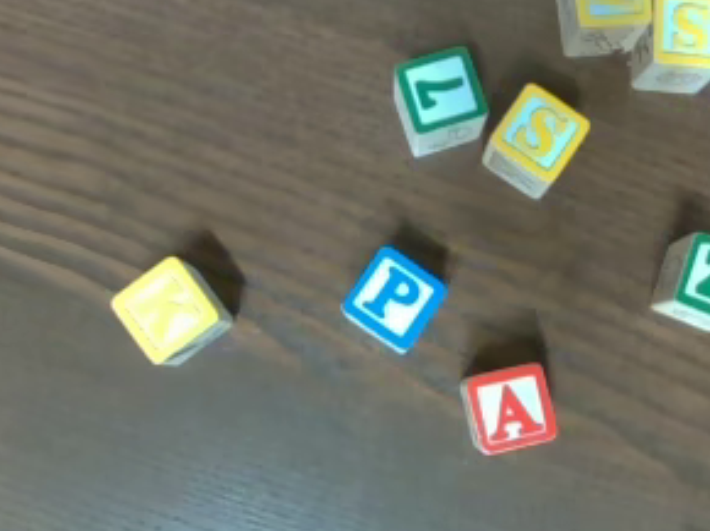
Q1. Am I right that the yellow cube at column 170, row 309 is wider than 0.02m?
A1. Yes.

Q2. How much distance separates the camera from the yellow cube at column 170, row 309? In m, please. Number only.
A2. 0.298

